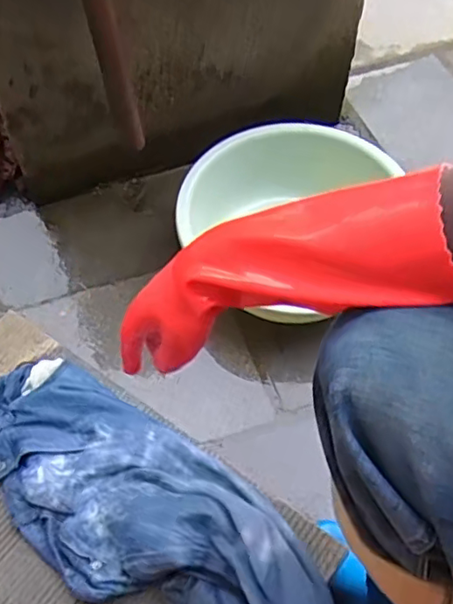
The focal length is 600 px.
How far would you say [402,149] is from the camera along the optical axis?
3.910 feet

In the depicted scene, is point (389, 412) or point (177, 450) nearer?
point (389, 412)

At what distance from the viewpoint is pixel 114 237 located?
42.00 inches

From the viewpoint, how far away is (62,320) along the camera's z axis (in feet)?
2.958

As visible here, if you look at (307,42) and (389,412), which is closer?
(389,412)

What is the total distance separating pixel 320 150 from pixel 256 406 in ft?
1.350

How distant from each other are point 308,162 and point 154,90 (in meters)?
0.268

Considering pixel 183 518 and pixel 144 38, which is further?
pixel 144 38

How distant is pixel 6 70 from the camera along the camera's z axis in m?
0.843

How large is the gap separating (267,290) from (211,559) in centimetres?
32.5

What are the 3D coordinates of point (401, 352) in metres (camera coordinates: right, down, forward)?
(0.105, 0.031, 0.364)

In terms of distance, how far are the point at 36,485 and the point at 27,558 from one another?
89 mm

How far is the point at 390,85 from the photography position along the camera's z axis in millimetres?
1261

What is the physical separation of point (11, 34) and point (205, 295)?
22.23 inches

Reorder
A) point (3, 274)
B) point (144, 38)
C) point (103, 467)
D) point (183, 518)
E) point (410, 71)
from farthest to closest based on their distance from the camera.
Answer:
point (410, 71), point (3, 274), point (144, 38), point (103, 467), point (183, 518)

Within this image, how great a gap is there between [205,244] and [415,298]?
161mm

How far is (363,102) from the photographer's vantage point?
121.5cm

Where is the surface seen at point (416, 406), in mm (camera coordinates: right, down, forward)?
(113, 62, 358)

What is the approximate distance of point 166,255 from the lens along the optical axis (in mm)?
1084

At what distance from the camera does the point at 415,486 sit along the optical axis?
1.233ft

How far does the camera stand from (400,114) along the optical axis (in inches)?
47.72

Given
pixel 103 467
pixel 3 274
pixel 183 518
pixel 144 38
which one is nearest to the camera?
pixel 183 518

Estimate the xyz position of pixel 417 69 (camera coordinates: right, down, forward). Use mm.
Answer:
(393, -479, 1301)
